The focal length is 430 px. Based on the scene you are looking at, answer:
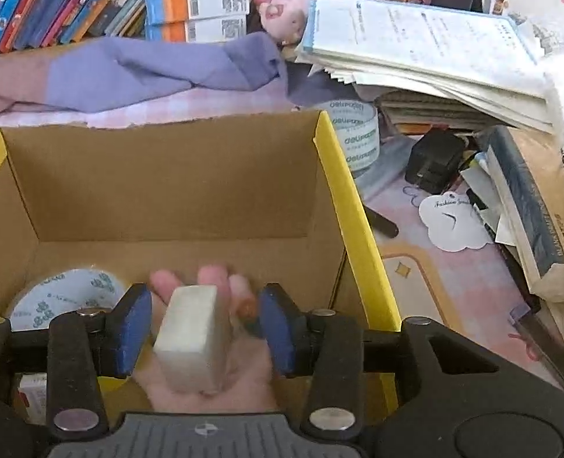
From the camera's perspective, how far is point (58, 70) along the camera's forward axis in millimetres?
486

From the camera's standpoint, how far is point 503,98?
1.288 ft

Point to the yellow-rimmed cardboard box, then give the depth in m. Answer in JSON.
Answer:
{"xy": [358, 222], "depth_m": 0.213}

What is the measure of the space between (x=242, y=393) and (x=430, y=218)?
239 mm

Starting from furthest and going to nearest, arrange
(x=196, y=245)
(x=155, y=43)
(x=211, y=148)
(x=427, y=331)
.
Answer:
(x=155, y=43) → (x=196, y=245) → (x=211, y=148) → (x=427, y=331)

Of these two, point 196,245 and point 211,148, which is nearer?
point 211,148

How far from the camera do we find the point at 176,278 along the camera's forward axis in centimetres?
31.5

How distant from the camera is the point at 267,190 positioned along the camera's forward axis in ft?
1.070

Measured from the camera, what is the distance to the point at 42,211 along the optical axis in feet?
1.037

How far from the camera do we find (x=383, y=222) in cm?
38.3

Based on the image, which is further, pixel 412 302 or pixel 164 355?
pixel 412 302

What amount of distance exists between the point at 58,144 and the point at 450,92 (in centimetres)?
35.7

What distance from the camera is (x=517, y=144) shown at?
358 millimetres

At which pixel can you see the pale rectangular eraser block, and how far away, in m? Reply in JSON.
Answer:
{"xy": [190, 338], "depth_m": 0.230}

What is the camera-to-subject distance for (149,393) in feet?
0.820

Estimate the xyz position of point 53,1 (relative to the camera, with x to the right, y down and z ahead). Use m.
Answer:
(-0.348, -0.357, 0.544)

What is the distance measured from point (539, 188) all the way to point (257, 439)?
1.120ft

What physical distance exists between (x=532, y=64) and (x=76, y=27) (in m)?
0.666

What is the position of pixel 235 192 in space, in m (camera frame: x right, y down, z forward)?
(-0.035, -0.027, 0.325)
